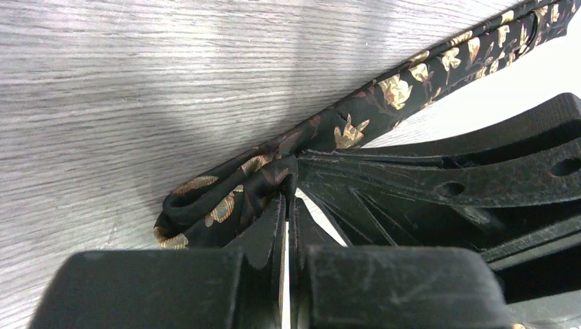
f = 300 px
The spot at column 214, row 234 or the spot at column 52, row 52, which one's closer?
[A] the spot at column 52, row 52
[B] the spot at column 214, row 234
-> [A] the spot at column 52, row 52
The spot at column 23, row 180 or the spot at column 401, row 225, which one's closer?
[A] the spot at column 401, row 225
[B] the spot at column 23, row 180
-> [B] the spot at column 23, row 180
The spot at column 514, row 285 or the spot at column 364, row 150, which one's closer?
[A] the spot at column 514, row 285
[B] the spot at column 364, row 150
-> [A] the spot at column 514, row 285
